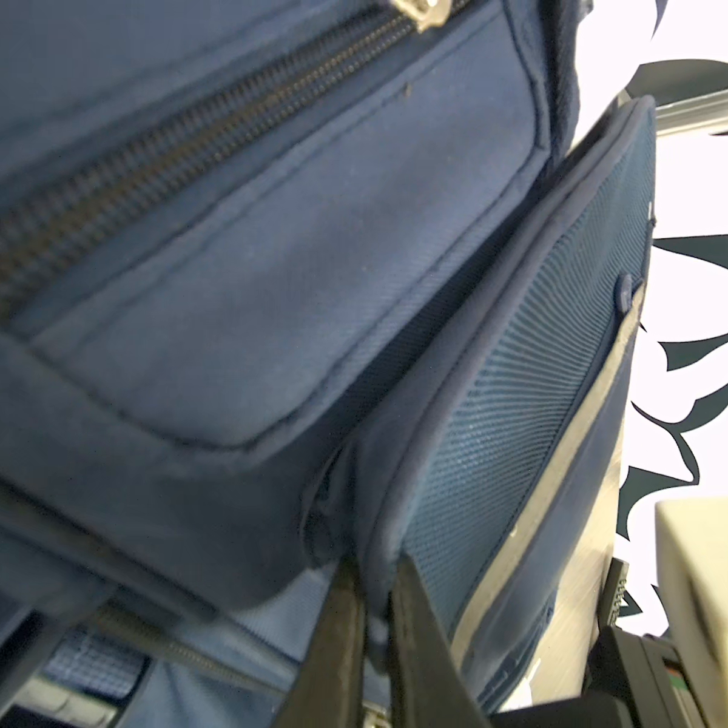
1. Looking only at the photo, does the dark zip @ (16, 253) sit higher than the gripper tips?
yes
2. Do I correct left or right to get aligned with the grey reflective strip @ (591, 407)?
right
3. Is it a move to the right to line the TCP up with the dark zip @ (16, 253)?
no
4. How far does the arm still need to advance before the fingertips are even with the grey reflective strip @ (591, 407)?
8.4 centimeters
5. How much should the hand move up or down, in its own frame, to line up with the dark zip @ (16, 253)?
up by 7.6 centimeters
